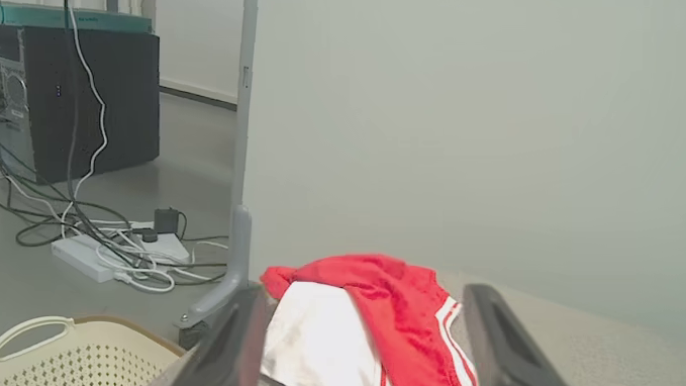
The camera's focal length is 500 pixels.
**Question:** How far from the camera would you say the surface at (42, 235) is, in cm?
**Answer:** 135.6cm

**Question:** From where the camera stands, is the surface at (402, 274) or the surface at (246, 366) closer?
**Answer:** the surface at (246, 366)

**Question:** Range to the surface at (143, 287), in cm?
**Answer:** 115.4cm

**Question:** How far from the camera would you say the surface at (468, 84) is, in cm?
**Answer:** 80.5cm

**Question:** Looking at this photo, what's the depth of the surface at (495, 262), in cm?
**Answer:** 84.4cm

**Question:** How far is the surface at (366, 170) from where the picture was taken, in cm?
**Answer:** 90.9cm

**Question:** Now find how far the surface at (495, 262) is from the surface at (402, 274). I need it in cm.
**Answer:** 44.7cm

